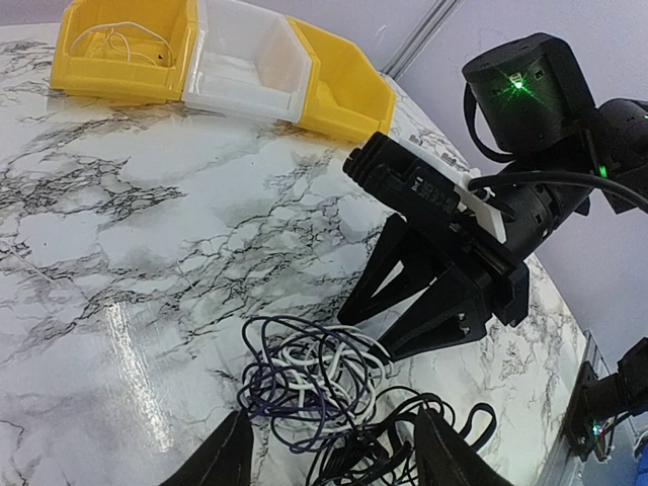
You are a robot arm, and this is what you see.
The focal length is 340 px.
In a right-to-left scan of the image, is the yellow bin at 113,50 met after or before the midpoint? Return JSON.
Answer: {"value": "after"}
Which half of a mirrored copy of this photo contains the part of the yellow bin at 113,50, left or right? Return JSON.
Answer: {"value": "right"}
